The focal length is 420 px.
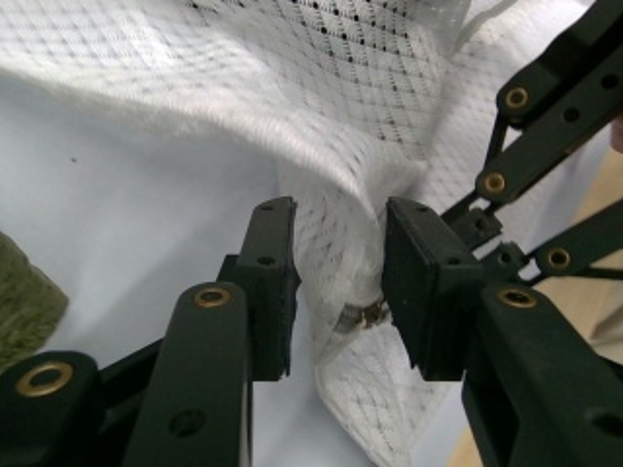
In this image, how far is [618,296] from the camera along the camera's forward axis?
0.933 feet

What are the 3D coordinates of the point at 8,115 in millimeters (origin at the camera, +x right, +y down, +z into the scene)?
(-109, -42, 151)

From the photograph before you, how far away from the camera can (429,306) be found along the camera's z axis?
0.076 metres

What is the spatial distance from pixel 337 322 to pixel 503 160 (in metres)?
0.063

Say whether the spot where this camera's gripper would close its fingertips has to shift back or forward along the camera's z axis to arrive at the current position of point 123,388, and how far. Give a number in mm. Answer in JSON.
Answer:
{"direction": "back", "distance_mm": 47}

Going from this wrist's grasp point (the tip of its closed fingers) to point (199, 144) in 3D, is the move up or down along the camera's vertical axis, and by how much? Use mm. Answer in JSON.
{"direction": "up", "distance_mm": 37}

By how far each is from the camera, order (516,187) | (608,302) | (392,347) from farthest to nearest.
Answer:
(608,302)
(392,347)
(516,187)

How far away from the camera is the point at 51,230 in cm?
14.2

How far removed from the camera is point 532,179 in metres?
0.112

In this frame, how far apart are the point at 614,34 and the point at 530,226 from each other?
0.370 ft

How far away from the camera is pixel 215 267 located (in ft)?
0.501

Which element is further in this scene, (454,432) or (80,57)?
(454,432)

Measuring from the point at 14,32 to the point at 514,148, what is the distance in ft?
0.496

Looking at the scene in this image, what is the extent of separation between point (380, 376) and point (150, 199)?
0.102 metres

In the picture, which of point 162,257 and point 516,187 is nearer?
point 516,187

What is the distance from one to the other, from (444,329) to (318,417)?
0.085m

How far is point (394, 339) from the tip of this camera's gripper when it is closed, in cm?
4.8

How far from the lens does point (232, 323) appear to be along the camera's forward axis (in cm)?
6.4

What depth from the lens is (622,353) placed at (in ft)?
0.866

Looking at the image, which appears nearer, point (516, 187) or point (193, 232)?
point (516, 187)

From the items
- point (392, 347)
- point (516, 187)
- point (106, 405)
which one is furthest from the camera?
point (392, 347)

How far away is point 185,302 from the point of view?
6.9cm

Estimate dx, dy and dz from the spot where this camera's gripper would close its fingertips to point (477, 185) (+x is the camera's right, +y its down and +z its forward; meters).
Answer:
(0.036, -0.015, 0.006)

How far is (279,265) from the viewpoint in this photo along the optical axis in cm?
7.6

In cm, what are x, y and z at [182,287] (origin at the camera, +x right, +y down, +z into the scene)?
(-4.5, 1.9, 14.7)

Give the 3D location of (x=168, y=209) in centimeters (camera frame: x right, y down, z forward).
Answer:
(-5.3, -0.9, 15.5)
